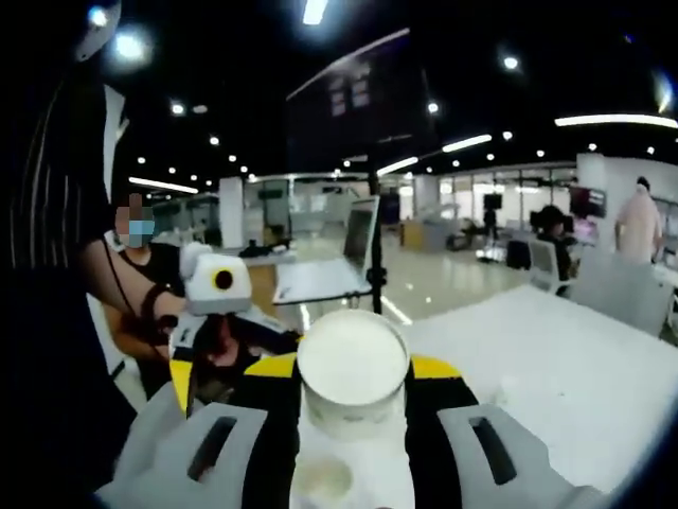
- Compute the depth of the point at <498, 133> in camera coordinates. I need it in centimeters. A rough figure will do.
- 323 cm, roughly.
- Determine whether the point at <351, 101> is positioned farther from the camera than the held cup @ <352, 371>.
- yes
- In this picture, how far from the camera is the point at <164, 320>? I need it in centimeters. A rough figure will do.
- That's 20 cm.
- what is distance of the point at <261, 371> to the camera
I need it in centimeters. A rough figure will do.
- Around 8 cm.
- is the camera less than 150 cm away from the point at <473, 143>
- no
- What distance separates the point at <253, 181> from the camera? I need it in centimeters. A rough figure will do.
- 597 cm or so.
